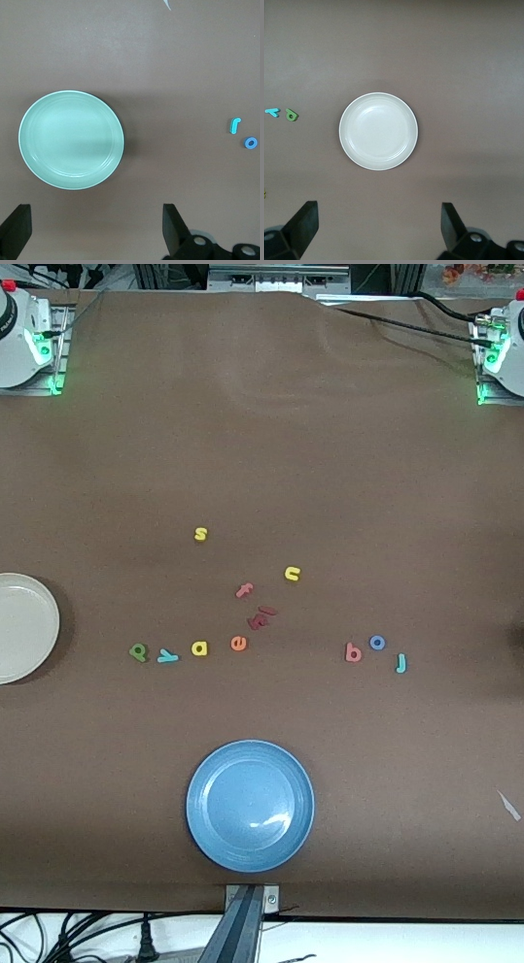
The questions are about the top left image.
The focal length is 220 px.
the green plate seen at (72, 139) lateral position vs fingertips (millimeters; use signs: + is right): -68
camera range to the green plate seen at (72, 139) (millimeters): 440
